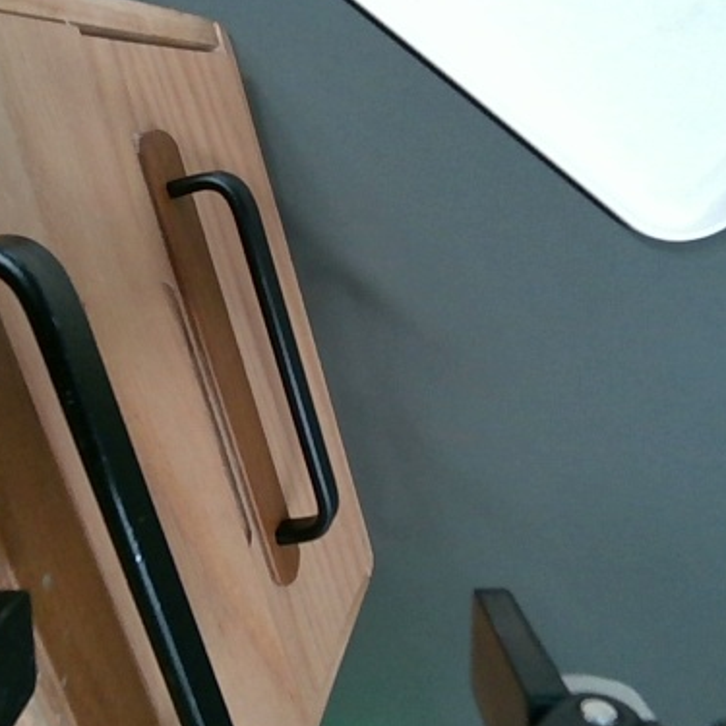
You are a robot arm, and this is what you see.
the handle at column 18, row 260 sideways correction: 5 centimeters left
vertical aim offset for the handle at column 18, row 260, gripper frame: 7 centimeters up
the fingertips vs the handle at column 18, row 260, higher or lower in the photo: lower
